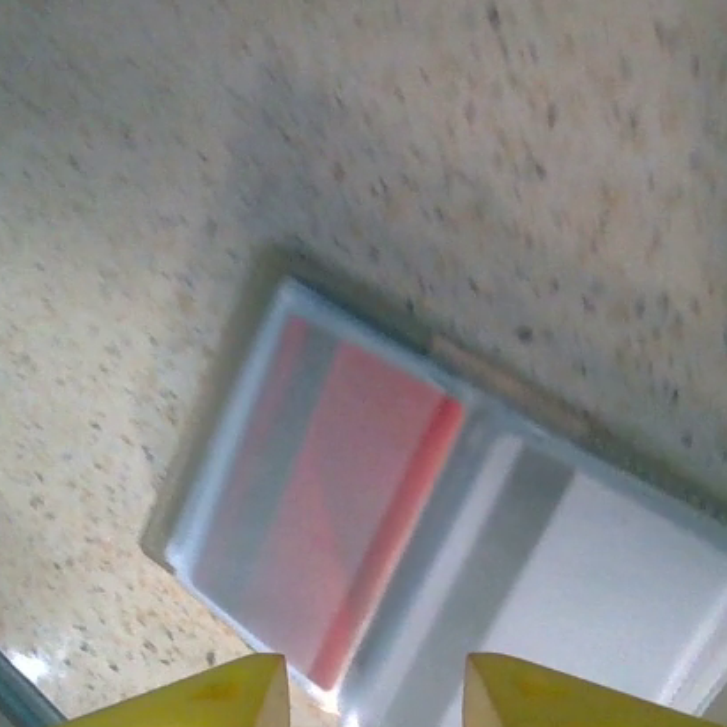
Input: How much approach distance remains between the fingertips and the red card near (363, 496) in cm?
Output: About 7.8 cm, forward only.
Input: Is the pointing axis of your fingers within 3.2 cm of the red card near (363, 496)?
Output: Yes.
